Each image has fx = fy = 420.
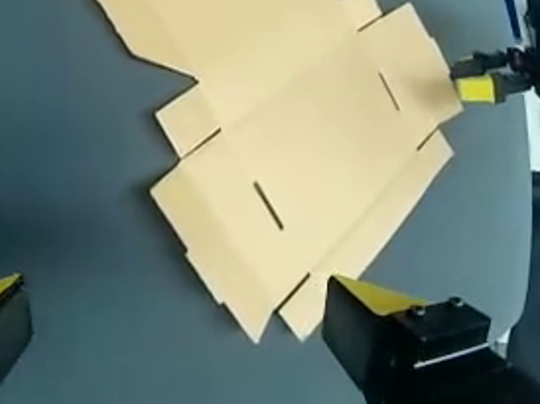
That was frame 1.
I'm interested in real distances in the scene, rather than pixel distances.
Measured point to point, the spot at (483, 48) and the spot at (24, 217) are 66.4 cm apart.
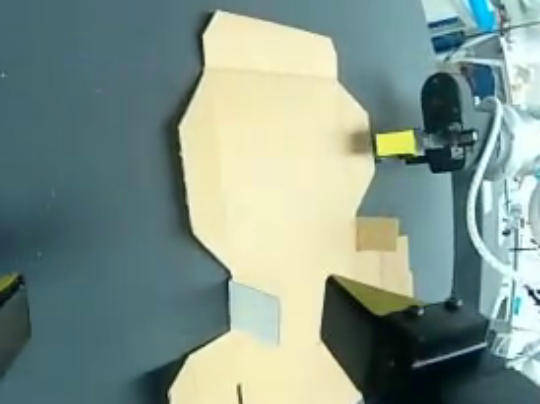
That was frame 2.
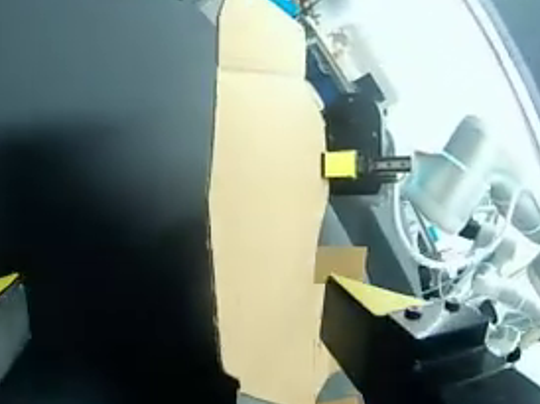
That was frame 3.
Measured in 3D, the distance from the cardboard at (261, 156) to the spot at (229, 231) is 5.6 cm.
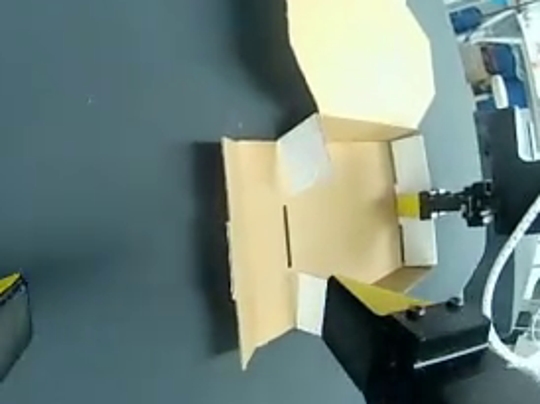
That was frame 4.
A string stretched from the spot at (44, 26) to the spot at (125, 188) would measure 9.5 cm.
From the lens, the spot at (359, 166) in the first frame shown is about 38.7 cm away.
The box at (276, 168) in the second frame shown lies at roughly 31.9 cm from the camera.
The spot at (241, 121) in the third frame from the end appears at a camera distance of 28.7 cm.
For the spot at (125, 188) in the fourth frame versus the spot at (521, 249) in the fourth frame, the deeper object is the spot at (521, 249) in the fourth frame.
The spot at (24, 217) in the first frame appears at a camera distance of 22.3 cm.
